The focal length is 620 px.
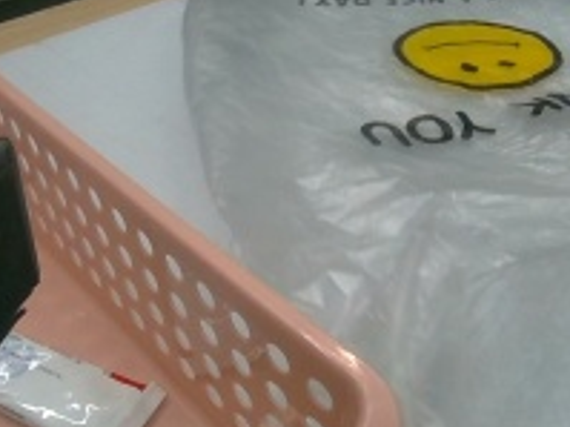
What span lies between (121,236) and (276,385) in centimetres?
7.4

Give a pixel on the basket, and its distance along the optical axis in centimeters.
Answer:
[173,285], 19.2 centimeters

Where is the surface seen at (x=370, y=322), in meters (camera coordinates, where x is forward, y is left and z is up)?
(0.252, -0.035, -0.044)

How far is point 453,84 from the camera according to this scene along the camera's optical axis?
0.395 meters

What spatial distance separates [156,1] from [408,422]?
41.4cm

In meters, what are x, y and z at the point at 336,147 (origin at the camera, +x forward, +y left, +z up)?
(0.348, -0.029, 0.037)

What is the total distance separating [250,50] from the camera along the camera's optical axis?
0.435 metres

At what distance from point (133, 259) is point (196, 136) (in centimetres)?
16.3

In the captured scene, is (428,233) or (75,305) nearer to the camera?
(75,305)

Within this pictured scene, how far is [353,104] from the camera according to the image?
381 mm

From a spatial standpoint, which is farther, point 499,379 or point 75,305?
point 75,305

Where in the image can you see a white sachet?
(67, 399)

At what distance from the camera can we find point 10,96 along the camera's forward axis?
0.774 ft

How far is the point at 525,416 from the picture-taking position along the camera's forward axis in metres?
0.218

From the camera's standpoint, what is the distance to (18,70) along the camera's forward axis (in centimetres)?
42.2

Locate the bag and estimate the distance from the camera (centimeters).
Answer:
(502, 184), 31.9 centimeters

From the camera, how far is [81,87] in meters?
0.403

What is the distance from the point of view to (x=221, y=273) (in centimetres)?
16.5

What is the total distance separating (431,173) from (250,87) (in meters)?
0.138

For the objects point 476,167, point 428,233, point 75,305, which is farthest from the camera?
point 476,167
